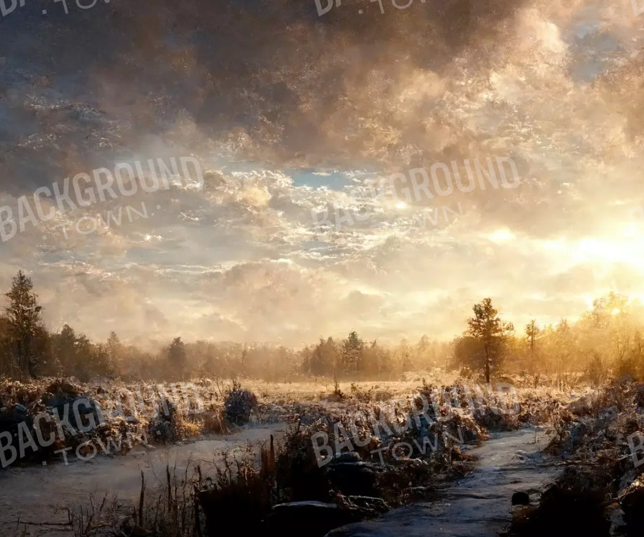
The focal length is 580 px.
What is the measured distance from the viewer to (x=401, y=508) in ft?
30.7

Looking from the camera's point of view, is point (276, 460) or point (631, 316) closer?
point (276, 460)

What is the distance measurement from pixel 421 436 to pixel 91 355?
59488 millimetres

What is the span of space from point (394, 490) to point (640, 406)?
1022 centimetres

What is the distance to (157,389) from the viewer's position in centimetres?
2637

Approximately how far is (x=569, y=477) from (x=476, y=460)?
21.5ft

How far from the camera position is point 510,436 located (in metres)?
18.0

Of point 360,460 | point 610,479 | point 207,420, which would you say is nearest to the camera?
point 610,479

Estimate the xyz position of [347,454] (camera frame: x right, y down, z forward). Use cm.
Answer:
(48, 354, 1093)

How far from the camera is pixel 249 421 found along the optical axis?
22.5m

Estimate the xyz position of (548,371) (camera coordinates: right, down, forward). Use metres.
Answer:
(24.49, 11.18, 62.14)

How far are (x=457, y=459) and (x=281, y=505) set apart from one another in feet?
22.4

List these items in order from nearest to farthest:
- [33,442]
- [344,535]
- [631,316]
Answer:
[344,535] < [33,442] < [631,316]

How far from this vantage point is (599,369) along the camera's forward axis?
129 ft

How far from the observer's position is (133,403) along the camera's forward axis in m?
21.0

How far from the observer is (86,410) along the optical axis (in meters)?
17.2

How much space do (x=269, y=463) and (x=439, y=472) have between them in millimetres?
4066

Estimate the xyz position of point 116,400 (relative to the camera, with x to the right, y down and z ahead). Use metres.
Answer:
(-7.50, 4.83, 21.03)

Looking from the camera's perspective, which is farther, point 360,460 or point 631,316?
point 631,316

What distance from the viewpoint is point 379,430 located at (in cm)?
1667

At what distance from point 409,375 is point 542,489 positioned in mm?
62078

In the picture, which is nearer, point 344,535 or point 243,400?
point 344,535

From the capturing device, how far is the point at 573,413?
61.4ft
